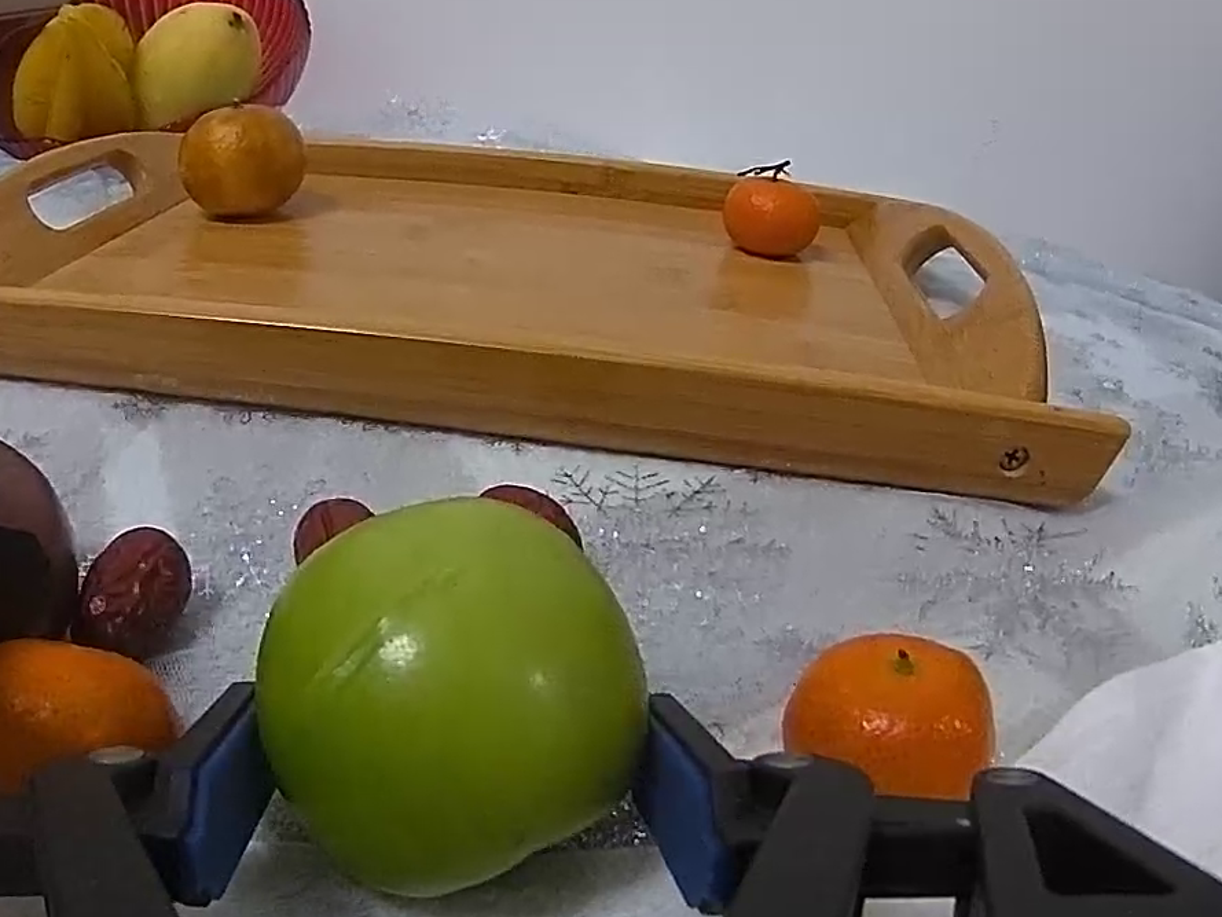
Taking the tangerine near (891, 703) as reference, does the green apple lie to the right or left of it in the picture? left
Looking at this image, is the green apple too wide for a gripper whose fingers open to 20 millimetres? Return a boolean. true
